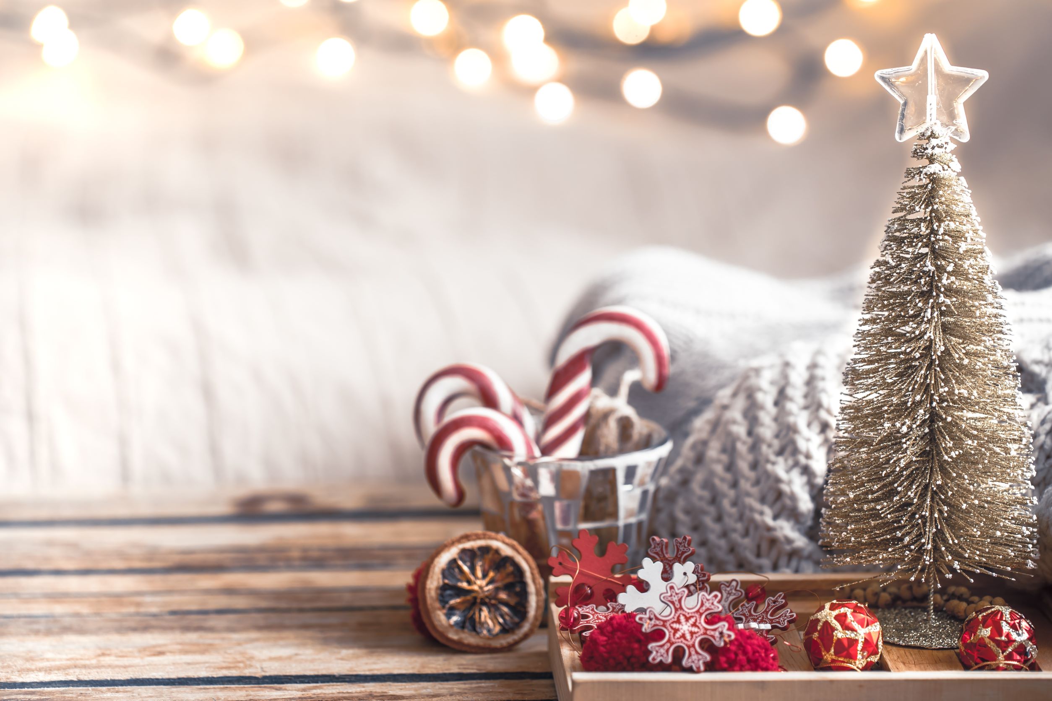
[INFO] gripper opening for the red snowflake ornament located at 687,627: 3.4 centimetres
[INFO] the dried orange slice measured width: 5.5 centimetres
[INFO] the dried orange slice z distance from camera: 64.2 centimetres
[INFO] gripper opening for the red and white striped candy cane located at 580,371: 5.6 centimetres
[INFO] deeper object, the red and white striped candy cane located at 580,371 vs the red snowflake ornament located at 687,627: the red and white striped candy cane
